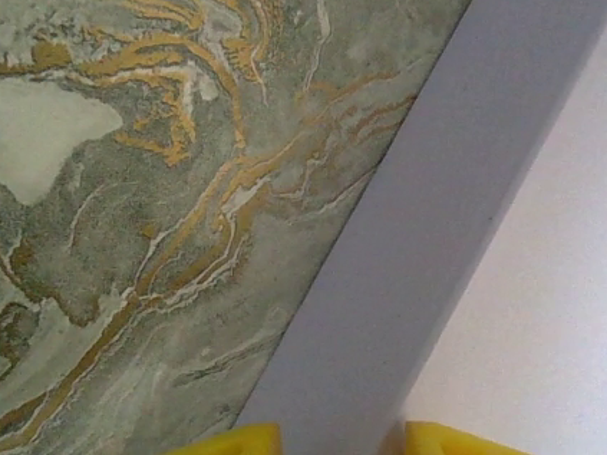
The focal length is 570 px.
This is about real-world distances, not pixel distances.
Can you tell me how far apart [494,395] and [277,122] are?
6.6 centimetres

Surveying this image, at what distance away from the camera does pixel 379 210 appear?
117 millimetres

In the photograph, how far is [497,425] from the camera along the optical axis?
0.102m

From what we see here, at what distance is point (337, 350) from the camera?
0.107 m

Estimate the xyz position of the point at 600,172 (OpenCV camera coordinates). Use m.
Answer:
(0.054, -0.010, 0.099)

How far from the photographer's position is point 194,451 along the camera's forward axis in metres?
0.079

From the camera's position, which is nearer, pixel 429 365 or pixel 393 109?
pixel 429 365

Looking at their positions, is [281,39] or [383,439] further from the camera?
[281,39]

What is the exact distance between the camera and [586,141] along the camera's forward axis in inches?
3.77

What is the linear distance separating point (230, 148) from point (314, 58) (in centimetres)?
2.5

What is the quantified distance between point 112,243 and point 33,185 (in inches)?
0.63

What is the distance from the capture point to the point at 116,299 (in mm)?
105

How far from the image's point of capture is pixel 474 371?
0.314 feet

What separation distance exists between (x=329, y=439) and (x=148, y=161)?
59 mm

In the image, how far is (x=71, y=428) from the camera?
0.349 ft

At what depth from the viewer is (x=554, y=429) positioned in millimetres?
111

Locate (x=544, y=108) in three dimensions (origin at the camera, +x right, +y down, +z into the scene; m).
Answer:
(0.041, -0.020, 0.093)

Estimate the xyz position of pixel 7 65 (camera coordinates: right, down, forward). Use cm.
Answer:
(-4.6, -2.5, 9.0)

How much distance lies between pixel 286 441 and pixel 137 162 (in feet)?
0.191

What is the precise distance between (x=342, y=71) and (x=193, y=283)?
0.173ft

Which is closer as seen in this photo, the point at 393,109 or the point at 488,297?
the point at 488,297
